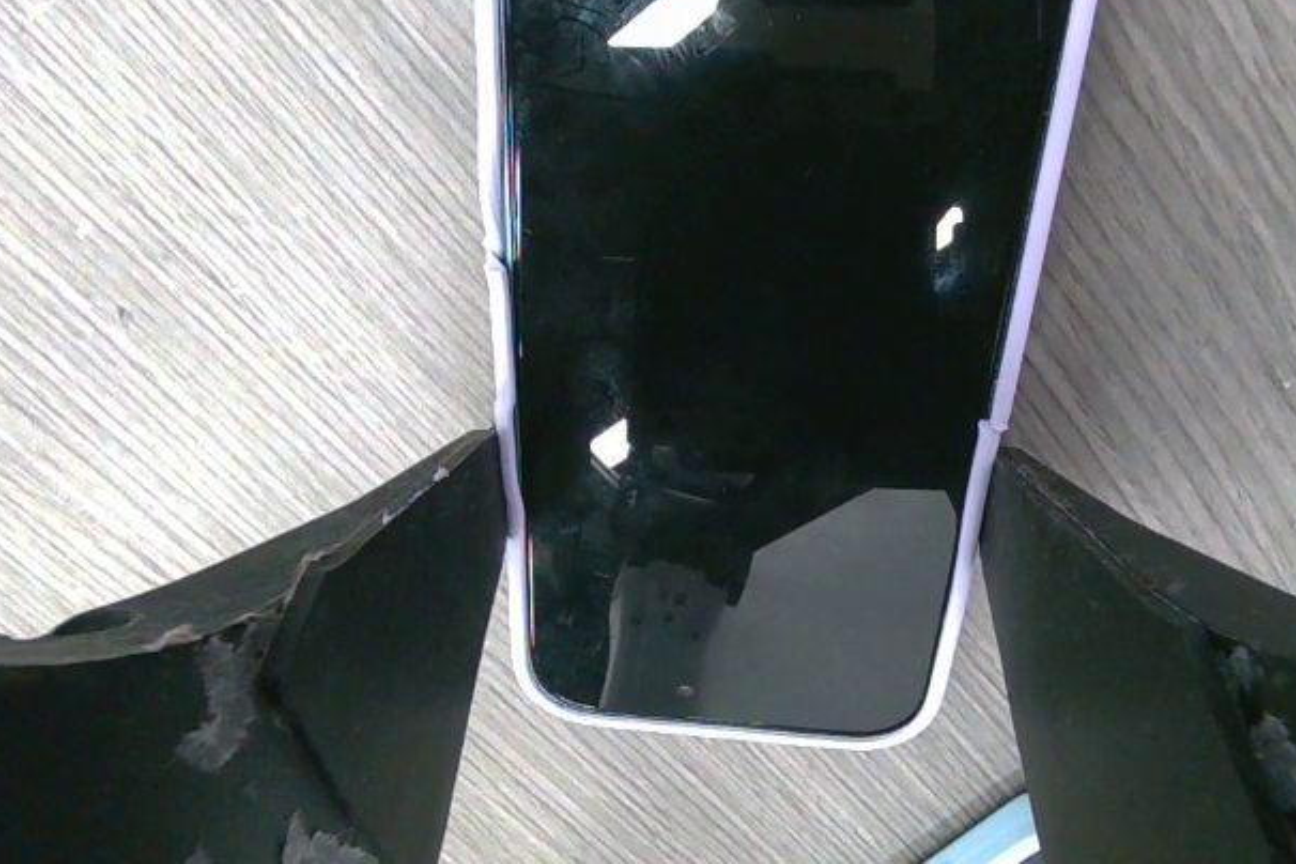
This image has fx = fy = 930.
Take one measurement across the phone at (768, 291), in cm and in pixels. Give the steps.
True span ≈ 7.5 cm
Edges: (490, 291), (1034, 291)
Span in the image = 1034 - 490 = 544 px
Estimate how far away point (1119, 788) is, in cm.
9.1
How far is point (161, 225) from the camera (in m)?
0.142
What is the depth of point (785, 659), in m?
0.151
